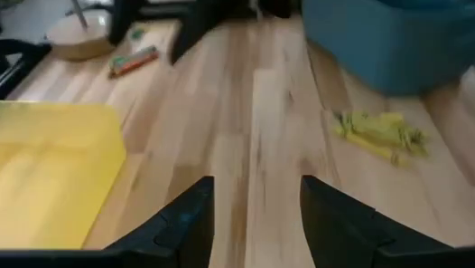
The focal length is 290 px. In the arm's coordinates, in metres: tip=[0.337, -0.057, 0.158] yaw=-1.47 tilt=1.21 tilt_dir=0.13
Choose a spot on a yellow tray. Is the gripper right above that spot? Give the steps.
Yellow tray: at (33, 155)
Where the gripper would land: below the picture
Error right in the picture ≈ -0.285 m
Error up in the picture ≈ 0.204 m
Picture right, in the arm's axes = (cos(yaw), sin(yaw)) = (cos(-1.47), sin(-1.47)) = (0.101, -0.995)
Picture up, in the arm's axes = (-sin(yaw), cos(yaw)) = (0.995, 0.101)
Move = error right × picture right + error up × picture up = -0.285 × (0.101, -0.995) + 0.204 × (0.995, 0.101) = (0.174, 0.304) m
Target = tip + move = (0.337, -0.057) + (0.174, 0.304) = (0.511, 0.247) m
Length of the move = √(0.174² + 0.304²) = 0.350 m
Lined up (within 0.02 m)? 0.350 ≥ 0.02, so no
